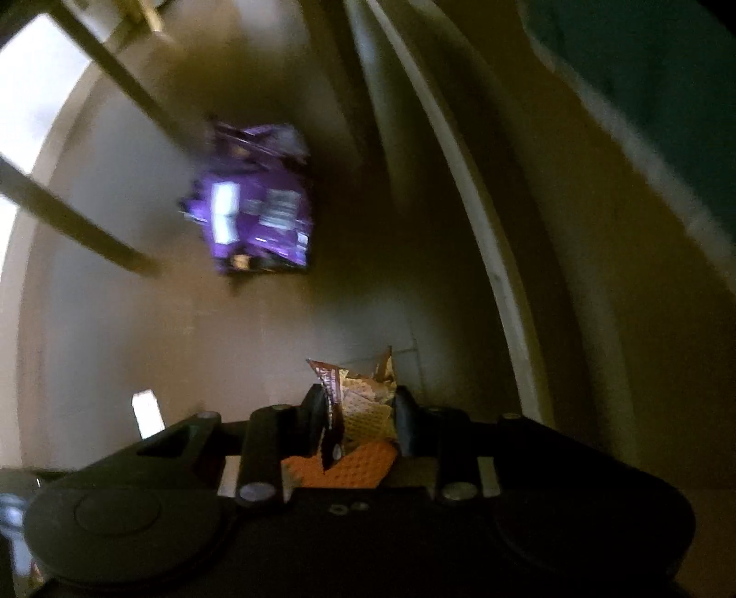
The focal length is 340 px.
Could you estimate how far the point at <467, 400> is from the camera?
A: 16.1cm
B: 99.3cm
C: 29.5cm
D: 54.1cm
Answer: C
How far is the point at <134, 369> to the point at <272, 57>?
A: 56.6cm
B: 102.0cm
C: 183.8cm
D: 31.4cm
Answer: A
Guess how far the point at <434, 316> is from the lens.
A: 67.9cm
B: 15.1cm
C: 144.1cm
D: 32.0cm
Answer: D
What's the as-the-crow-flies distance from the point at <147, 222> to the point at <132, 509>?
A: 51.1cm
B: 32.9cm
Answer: A
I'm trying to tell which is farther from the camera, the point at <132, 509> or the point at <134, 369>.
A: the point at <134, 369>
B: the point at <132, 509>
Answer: A
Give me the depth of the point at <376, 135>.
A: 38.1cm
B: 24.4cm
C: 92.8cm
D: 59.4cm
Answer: A
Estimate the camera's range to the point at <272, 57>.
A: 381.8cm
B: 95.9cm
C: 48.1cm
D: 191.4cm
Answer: C
